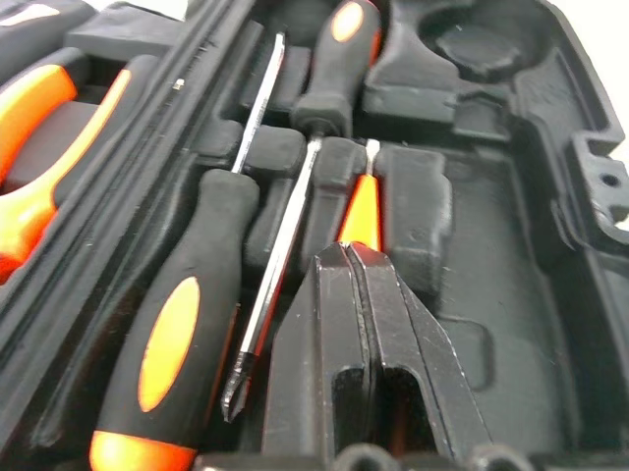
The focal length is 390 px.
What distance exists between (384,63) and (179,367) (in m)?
0.129

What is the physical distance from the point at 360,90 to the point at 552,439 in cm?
12.4

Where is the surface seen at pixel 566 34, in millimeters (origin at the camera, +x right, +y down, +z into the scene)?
(101, -82, 154)

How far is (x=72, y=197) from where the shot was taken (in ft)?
0.333

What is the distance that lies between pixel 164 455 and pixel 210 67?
12.0cm

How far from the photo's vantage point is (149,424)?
76 mm

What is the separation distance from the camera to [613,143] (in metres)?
0.120

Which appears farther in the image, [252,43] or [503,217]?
[252,43]

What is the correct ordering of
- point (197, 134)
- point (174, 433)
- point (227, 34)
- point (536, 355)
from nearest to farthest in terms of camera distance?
point (174, 433), point (536, 355), point (197, 134), point (227, 34)

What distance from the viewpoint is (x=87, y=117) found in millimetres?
134

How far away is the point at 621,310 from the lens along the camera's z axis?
9.5cm

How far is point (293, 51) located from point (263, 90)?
3.2 centimetres

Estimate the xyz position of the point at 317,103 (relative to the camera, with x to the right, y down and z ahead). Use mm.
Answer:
(1, -45, 130)

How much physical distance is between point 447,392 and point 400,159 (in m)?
0.078

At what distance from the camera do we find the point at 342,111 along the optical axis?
0.427 feet

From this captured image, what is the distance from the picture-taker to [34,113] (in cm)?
13.3

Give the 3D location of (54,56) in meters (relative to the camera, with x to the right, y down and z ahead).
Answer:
(-0.099, -0.069, 0.146)

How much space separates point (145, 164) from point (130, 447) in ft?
0.240

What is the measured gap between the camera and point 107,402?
3.09 inches

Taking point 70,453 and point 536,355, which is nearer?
point 70,453

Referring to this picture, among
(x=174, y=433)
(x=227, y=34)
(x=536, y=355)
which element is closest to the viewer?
(x=174, y=433)

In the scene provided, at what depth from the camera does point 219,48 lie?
143 millimetres

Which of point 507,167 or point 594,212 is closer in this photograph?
point 594,212
